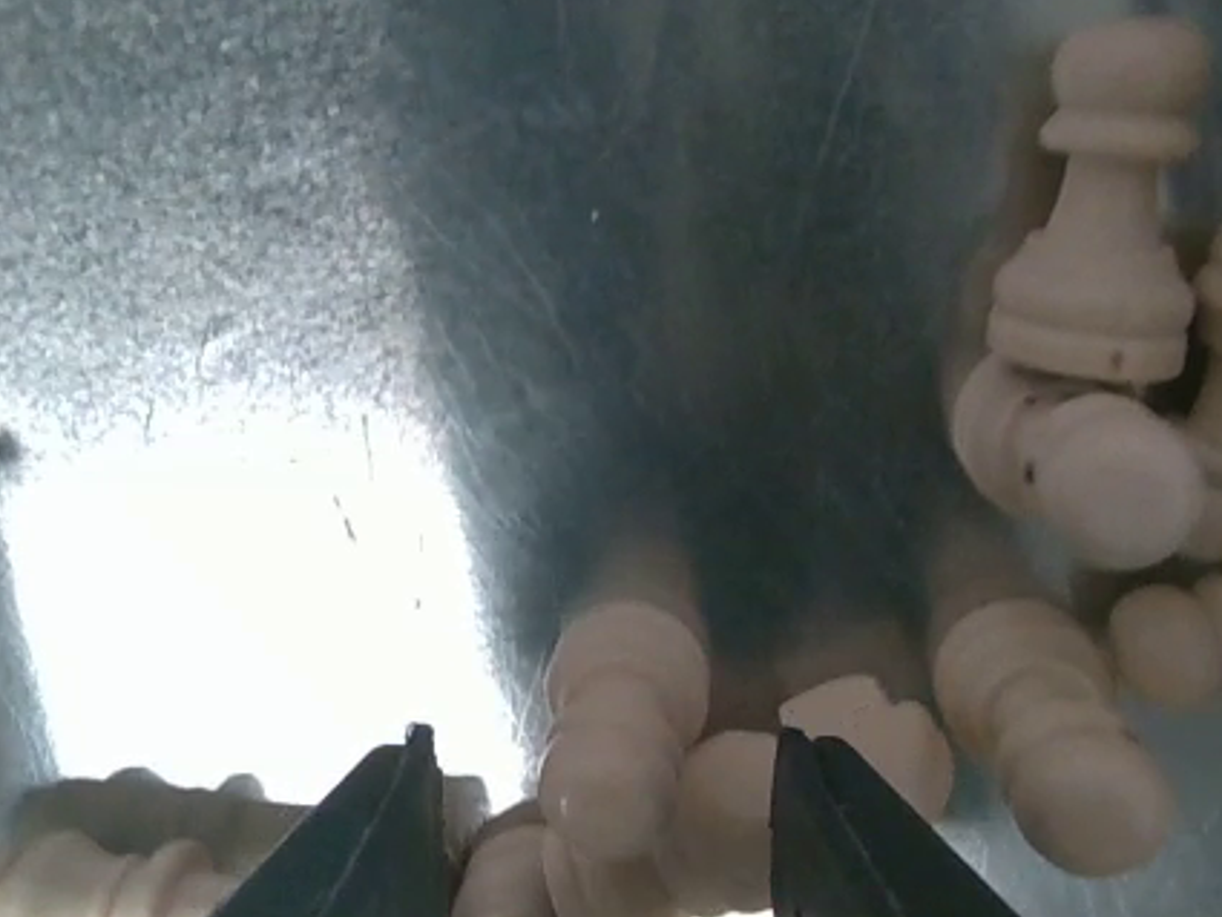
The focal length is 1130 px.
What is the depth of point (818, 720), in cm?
11.0
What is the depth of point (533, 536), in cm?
11.5
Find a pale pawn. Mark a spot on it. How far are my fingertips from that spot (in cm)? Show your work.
Where the fingertips would meet: pixel (607, 797), depth: about 9.6 cm
Pale pawn: pixel (1094, 300), depth: about 8.9 cm
Forward = object depth - fingertip depth = 8.9 - 9.6 = -0.7 cm
Right of the fingertips: about 3.8 cm
Down from the fingertips: about -4.2 cm
Straight-line distance = sqrt(forward^2 + right^2 + down^2) = sqrt((-0.7)^2 + 3.8^2 + (-4.2)^2) = 5.7 cm
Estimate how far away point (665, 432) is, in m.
0.111
